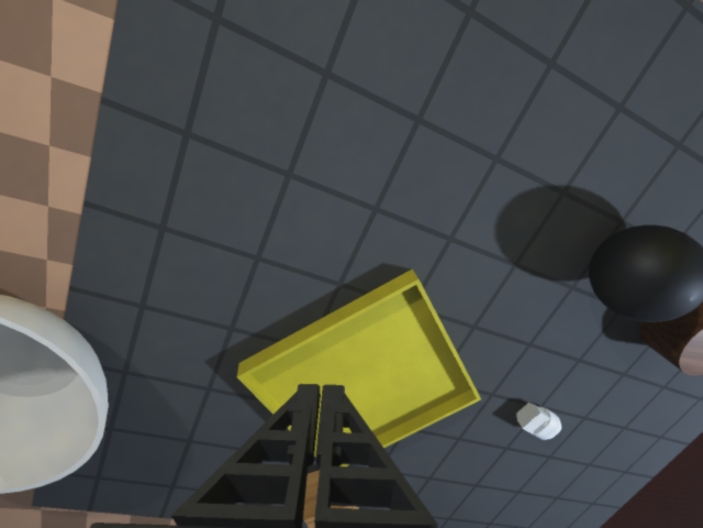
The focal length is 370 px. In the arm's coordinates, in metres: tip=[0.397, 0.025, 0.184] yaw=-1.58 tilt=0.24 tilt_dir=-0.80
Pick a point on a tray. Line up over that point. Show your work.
Tray: pixel (371, 362)
Spot straight below the gripper: (308, 269)
Error right in the picture ≈ 0.041 m
Error up in the picture ≈ -0.071 m
Picture right, in the arm's axes = (cos(yaw), sin(yaw)) = (cos(-1.58), sin(-1.58)) = (-0.009, -1.000)
Picture up, in the arm's axes = (-sin(yaw), cos(yaw)) = (1.000, -0.009)
Move = error right × picture right + error up × picture up = 0.041 × (-0.009, -1.000) + (-0.071) × (1.000, -0.009) = (-0.071, -0.040) m
Target = tip + move = (0.397, 0.025) + (-0.071, -0.040) = (0.326, -0.015) m
Distance to move = √((-0.071)² + (-0.040)²) = 0.081 m
Lined up before moving (within 0.02 m)? 0.081 ≥ 0.02, so no
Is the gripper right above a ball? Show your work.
Ball: pixel (648, 273)
Spot straight below the gripper: (308, 269)
Error right in the picture ≈ 0.177 m
Error up in the picture ≈ 0.013 m
Picture right, in the arm's axes = (cos(yaw), sin(yaw)) = (cos(-1.58), sin(-1.58)) = (-0.009, -1.000)
Picture up, in the arm's axes = (-sin(yaw), cos(yaw)) = (1.000, -0.009)
Move = error right × picture right + error up × picture up = 0.177 × (-0.009, -1.000) + 0.013 × (1.000, -0.009) = (0.011, -0.177) m
Target = tip + move = (0.397, 0.025) + (0.011, -0.177) = (0.408, -0.152) m
Distance to move = √(0.011² + (-0.177)²) = 0.177 m
Lined up (within 0.02 m)? 0.177 ≥ 0.02, so no
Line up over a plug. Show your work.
Plug: pixel (538, 421)
Spot straight below the gripper: (308, 269)
Error right in the picture ≈ 0.173 m
Error up in the picture ≈ -0.133 m
Picture right, in the arm's axes = (cos(yaw), sin(yaw)) = (cos(-1.58), sin(-1.58)) = (-0.009, -1.000)
Picture up, in the arm's axes = (-sin(yaw), cos(yaw)) = (1.000, -0.009)
Move = error right × picture right + error up × picture up = 0.173 × (-0.009, -1.000) + (-0.133) × (1.000, -0.009) = (-0.135, -0.172) m
Target = tip + move = (0.397, 0.025) + (-0.135, -0.172) = (0.262, -0.147) m
Distance to move = √((-0.135)² + (-0.172)²) = 0.219 m
Lined up before moving (within 0.02 m)? 0.219 ≥ 0.02, so no
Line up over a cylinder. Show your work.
Cylinder: pixel (678, 340)
Spot straight below the gripper: (308, 269)
Error right in the picture ≈ 0.247 m
Error up in the picture ≈ -0.053 m
Picture right, in the arm's axes = (cos(yaw), sin(yaw)) = (cos(-1.58), sin(-1.58)) = (-0.009, -1.000)
Picture up, in the arm's axes = (-sin(yaw), cos(yaw)) = (1.000, -0.009)
Move = error right × picture right + error up × picture up = 0.247 × (-0.009, -1.000) + (-0.053) × (1.000, -0.009) = (-0.055, -0.247) m
Target = tip + move = (0.397, 0.025) + (-0.055, -0.247) = (0.342, -0.222) m
Distance to move = √((-0.055)² + (-0.247)²) = 0.253 m
Lined up before moving (within 0.02 m)? 0.253 ≥ 0.02, so no
